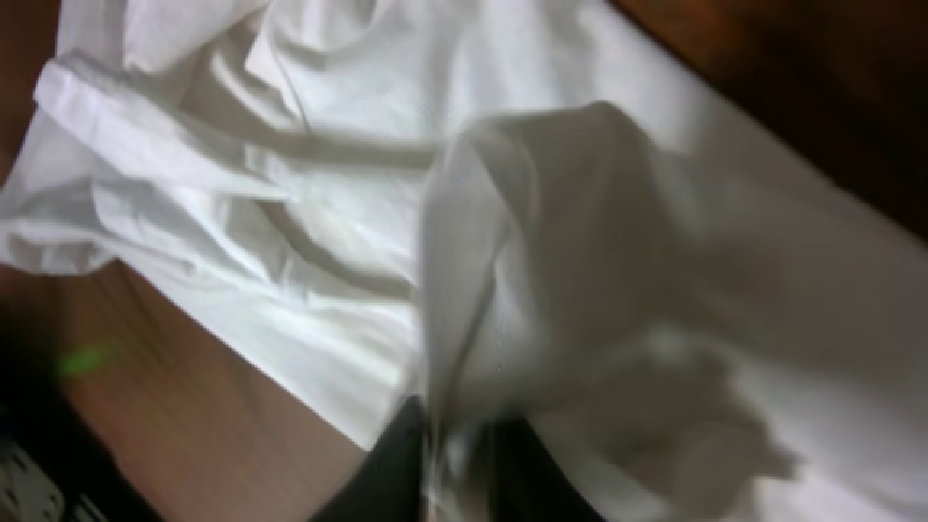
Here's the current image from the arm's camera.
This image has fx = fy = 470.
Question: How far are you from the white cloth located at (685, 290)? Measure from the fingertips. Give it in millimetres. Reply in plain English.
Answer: Straight-line range from the fingertips to the white cloth located at (685, 290): 103mm.

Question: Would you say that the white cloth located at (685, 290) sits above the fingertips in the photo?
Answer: Yes.

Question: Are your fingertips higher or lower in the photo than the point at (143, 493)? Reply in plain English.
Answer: The fingertips are higher in the photo.

